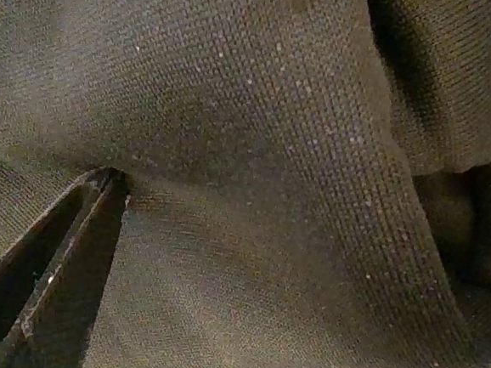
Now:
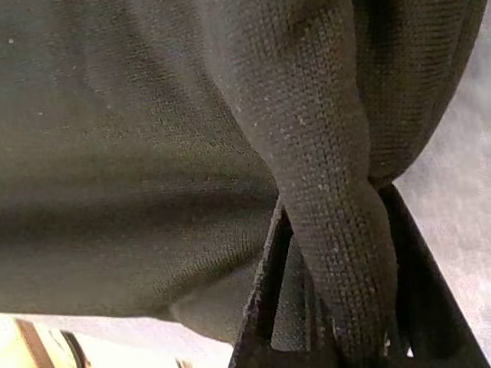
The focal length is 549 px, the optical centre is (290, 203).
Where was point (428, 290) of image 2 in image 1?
on the gripper
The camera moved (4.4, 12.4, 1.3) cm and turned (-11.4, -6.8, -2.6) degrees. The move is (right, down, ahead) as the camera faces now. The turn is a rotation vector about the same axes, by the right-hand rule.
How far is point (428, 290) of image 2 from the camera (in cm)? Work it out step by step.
Match in image 1: it moves with the camera, so can't triangulate
Estimated depth ~ 9.6 cm
